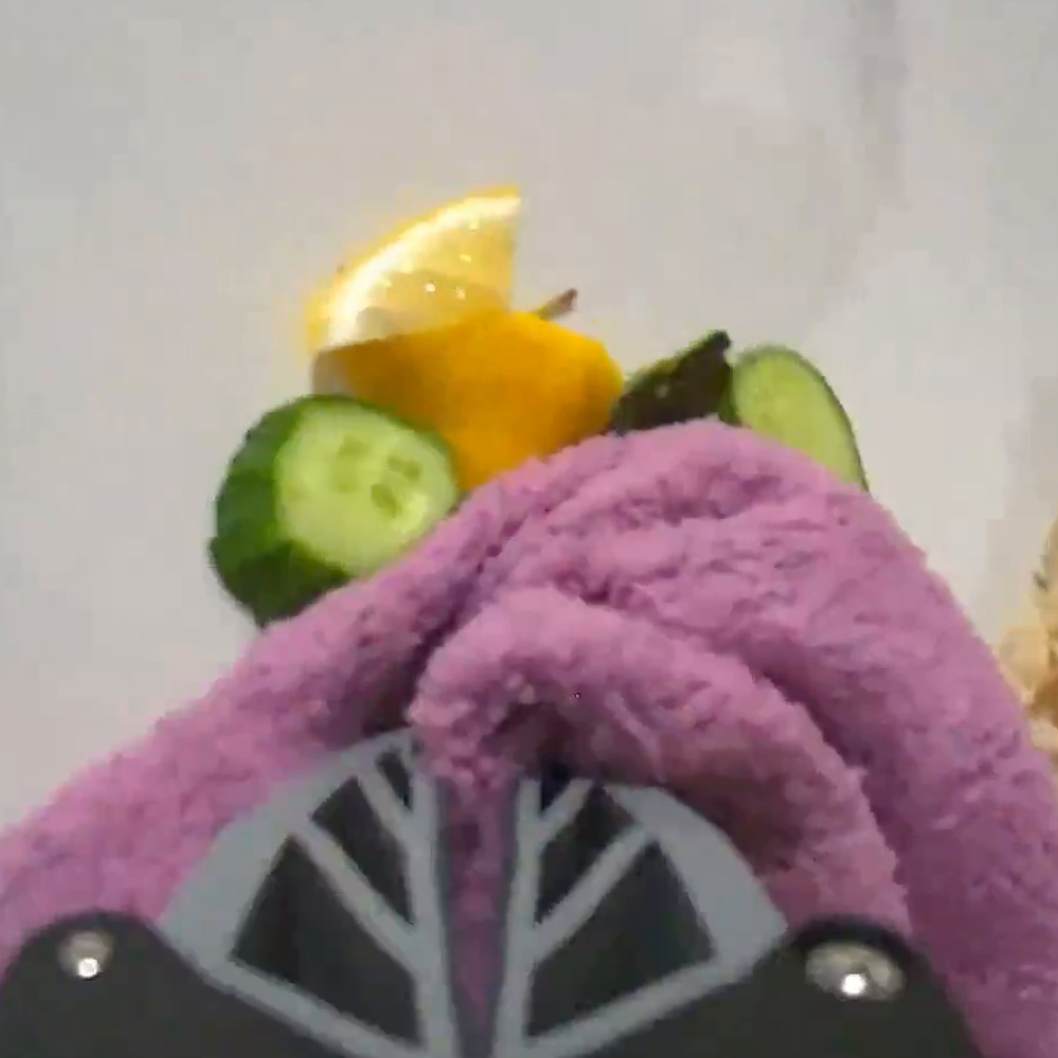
**Find the true width of the cucumber slice seen at (x=329, y=489). Roughly is fine.**
1 inch wide.

